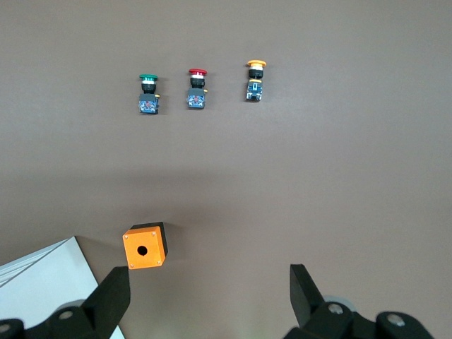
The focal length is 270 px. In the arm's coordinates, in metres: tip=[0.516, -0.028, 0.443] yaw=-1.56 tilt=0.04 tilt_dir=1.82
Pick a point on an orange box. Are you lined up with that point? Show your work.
Orange box: pixel (145, 240)
Where the gripper would land: (227, 172)
Offset right in the picture ≈ -0.173 m
Offset up in the picture ≈ -0.133 m
Picture right, in the arm's axes = (cos(yaw), sin(yaw)) = (cos(-1.56), sin(-1.56)) = (0.011, -1.000)
Picture up, in the arm's axes = (-sin(yaw), cos(yaw)) = (1.000, 0.011)
Move = offset right × picture right + offset up × picture up = -0.173 × (0.011, -1.000) + (-0.133) × (1.000, 0.011) = (-0.135, 0.172) m
New position = tip + move = (0.516, -0.028) + (-0.135, 0.172) = (0.381, 0.144) m
Length of the move = √((-0.135)² + 0.172²) = 0.219 m
Lined up (within 0.02 m)? 0.219 ≥ 0.02, so no
